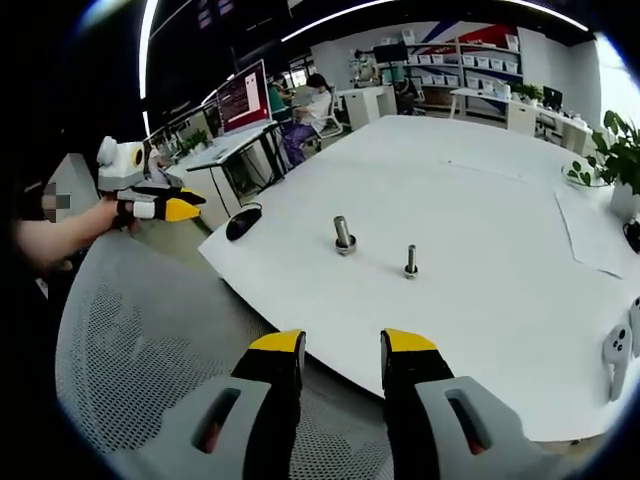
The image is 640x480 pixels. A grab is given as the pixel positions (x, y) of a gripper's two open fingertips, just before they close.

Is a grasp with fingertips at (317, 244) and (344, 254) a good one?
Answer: No

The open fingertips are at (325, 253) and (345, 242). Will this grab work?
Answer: No

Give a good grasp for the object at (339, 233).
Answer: [[325, 236], [360, 235]]

